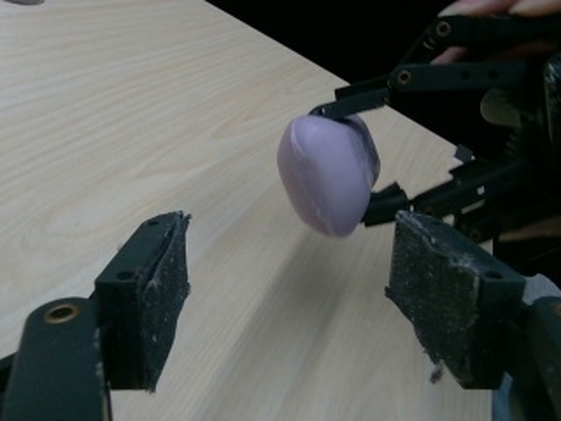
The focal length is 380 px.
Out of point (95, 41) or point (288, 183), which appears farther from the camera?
point (95, 41)

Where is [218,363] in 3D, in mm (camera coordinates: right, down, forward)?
(-31, 75, 185)

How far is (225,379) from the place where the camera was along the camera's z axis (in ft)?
0.592

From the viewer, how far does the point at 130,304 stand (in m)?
0.066

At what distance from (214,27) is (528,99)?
462 mm

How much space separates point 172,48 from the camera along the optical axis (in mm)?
420

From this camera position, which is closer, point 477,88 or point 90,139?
point 477,88

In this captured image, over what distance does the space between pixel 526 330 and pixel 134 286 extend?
6.9 cm

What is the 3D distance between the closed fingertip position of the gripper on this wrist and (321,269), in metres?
0.150

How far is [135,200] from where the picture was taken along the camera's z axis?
0.775 ft

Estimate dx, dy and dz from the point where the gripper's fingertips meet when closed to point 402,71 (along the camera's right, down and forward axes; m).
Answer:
(0.047, -0.065, 0.049)

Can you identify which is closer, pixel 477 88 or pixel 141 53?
pixel 477 88

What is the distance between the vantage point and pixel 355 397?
200 millimetres

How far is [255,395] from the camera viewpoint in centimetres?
18.1

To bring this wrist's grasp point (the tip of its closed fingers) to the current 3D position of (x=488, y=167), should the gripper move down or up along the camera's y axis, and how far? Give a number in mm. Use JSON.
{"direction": "up", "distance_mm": 26}

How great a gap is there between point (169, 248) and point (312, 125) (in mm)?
88

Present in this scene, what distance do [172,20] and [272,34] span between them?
0.220 meters

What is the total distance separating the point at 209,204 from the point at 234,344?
101 mm

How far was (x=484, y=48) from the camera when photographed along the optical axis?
16.6cm

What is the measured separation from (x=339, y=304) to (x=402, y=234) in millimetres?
155

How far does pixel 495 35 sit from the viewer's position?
0.504ft

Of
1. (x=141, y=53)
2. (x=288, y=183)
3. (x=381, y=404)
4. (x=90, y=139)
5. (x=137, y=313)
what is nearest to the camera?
(x=137, y=313)

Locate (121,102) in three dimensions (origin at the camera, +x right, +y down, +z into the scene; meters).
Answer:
(-0.131, -0.089, 0.305)

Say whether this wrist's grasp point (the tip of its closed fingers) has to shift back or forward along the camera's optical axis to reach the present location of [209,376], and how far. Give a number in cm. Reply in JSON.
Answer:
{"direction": "forward", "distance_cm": 6.6}

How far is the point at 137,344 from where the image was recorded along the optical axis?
68 millimetres

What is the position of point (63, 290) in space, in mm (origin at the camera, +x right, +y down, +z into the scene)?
(-106, 39, 179)

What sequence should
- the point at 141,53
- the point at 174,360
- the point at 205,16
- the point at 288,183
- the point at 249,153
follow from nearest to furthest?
1. the point at 288,183
2. the point at 174,360
3. the point at 249,153
4. the point at 141,53
5. the point at 205,16
